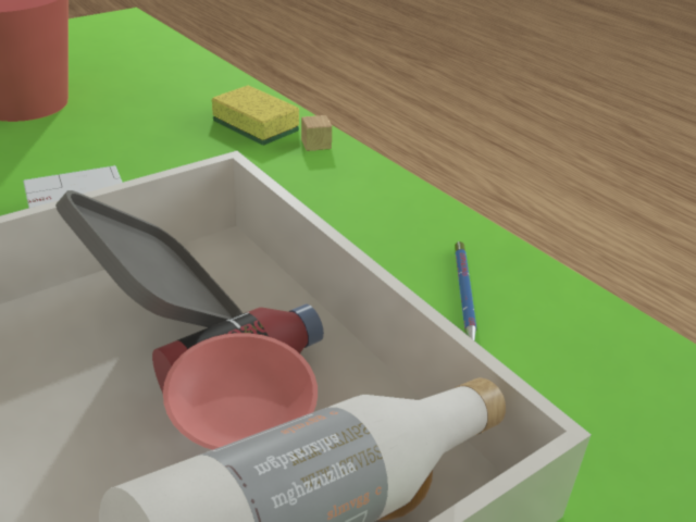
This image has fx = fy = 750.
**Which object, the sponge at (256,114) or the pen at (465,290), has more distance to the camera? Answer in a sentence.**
The sponge is the farther one.

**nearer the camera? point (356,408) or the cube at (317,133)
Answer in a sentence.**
Point (356,408) is closest.

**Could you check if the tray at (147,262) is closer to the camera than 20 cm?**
no

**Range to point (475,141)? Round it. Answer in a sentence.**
That's 285 cm.

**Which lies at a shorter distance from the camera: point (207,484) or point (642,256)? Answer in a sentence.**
The closer one is point (207,484).

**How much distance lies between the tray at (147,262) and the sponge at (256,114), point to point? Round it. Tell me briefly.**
About 35 cm.

